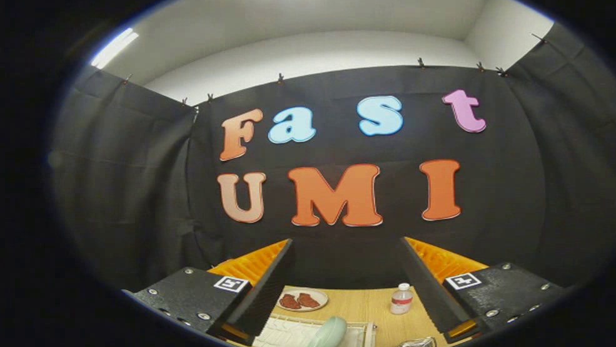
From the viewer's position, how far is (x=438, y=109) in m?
0.669

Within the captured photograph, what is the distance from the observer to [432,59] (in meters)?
1.184

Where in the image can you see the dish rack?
(286, 335)

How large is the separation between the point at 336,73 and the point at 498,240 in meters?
1.108

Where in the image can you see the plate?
(327, 336)

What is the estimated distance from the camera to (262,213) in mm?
864

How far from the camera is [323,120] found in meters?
0.822

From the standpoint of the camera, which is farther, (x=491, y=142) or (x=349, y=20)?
(x=349, y=20)

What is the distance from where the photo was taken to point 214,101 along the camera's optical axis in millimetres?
1067

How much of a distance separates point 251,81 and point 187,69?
1.003 meters

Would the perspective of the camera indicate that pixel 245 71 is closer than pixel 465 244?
No

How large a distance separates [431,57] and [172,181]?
6.835ft

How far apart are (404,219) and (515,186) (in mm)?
534

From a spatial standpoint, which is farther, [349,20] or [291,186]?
[349,20]

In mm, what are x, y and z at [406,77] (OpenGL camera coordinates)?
(414, 486, -726)

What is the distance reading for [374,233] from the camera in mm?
700

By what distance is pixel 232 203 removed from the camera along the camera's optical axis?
3.053 ft

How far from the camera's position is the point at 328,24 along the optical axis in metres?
1.343

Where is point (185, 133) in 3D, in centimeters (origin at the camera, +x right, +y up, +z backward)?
(-74.5, 26.6, -105.0)
